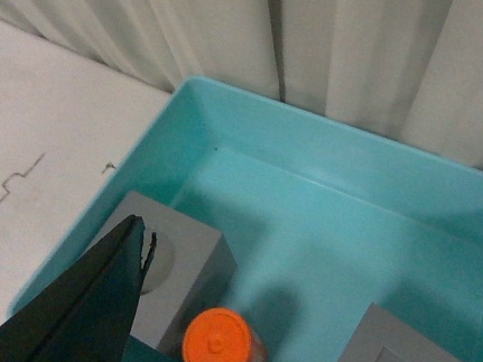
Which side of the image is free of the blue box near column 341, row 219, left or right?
Left.

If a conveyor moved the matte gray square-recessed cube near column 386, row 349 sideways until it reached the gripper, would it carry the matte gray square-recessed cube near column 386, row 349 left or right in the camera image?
Left.

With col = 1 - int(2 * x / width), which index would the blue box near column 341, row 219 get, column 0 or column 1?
Column 0.

